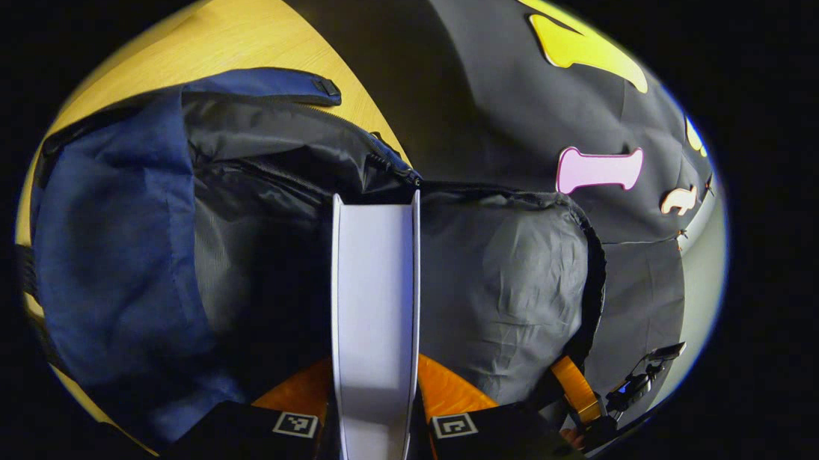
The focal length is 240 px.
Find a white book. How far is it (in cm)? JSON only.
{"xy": [376, 327], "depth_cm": 9.1}
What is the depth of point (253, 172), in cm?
12.2
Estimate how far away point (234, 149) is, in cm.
10.0
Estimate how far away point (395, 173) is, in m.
0.160
